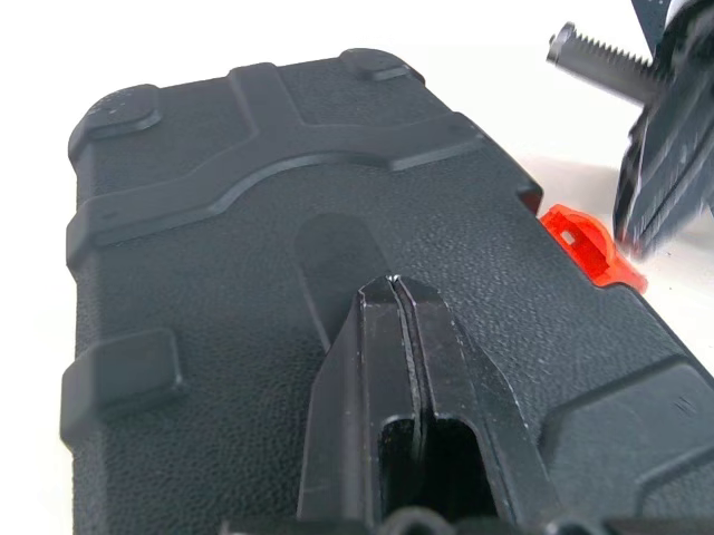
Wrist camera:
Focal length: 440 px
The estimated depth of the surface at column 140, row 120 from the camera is 165 millimetres.
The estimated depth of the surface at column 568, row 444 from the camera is 99 millimetres.
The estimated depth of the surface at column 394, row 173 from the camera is 150 millimetres.
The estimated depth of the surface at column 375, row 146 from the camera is 154 millimetres.
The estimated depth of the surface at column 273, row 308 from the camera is 114 millimetres.
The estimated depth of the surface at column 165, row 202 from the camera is 136 millimetres.
